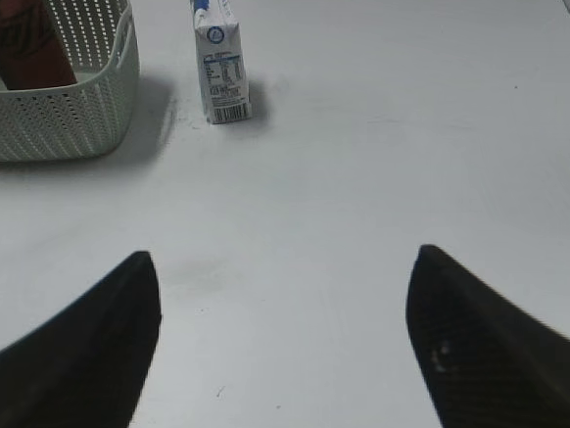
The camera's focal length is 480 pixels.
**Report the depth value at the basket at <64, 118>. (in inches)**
15.1

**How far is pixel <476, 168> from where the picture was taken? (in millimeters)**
424

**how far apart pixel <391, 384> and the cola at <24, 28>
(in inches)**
14.6

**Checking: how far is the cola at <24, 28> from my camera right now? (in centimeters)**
36.9

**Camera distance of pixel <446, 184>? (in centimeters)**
41.3

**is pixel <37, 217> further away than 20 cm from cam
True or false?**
true

